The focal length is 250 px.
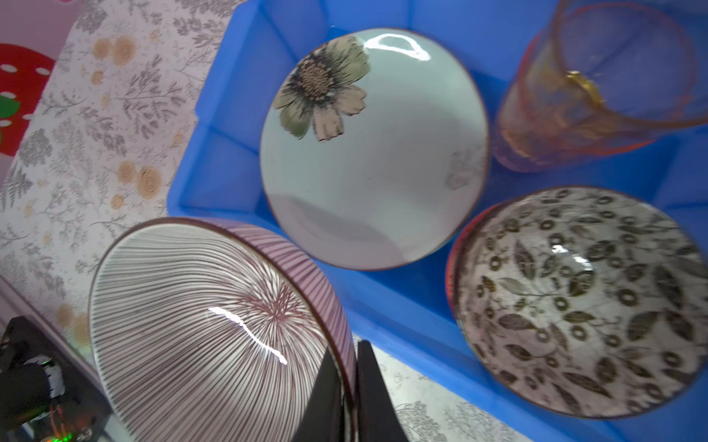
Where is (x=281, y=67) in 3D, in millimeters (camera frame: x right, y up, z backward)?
(-64, 129, -232)

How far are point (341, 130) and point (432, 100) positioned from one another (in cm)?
8.4

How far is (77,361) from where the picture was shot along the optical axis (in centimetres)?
32.6

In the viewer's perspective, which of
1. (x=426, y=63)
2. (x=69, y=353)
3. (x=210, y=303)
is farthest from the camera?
(x=69, y=353)

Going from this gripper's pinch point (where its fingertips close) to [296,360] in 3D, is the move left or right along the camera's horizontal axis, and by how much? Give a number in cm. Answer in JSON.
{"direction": "left", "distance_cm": 2.7}

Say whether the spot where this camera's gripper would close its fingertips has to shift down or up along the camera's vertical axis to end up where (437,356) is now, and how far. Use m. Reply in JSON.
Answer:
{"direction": "down", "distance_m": 0.031}

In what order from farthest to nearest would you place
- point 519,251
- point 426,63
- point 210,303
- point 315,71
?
point 315,71
point 426,63
point 519,251
point 210,303

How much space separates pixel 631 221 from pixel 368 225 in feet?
0.543

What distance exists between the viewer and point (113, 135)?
33.8 cm

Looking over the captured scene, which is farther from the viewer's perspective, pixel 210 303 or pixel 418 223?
pixel 418 223

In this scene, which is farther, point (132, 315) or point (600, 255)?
point (600, 255)

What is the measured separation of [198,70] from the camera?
0.315 metres

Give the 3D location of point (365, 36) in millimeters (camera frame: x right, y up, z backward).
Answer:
(14, 149, -222)

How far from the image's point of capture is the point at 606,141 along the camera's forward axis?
122 millimetres

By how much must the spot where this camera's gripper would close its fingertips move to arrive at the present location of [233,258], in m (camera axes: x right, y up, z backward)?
(-0.056, 0.031, -0.027)

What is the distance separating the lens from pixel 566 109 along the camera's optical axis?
0.392 ft

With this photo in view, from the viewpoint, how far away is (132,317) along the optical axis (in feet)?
0.362

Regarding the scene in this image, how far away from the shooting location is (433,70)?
211mm

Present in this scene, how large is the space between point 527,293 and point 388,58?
0.216 m

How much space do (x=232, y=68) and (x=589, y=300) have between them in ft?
1.001

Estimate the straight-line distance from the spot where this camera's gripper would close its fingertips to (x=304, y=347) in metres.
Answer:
0.045

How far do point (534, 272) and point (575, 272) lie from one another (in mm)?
24

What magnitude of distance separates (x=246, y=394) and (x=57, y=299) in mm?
412

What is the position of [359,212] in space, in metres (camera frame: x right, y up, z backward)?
(0.009, 0.002, -0.227)

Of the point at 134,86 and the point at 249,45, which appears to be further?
the point at 134,86

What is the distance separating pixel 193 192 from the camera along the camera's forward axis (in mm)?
201

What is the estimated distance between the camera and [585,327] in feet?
0.568
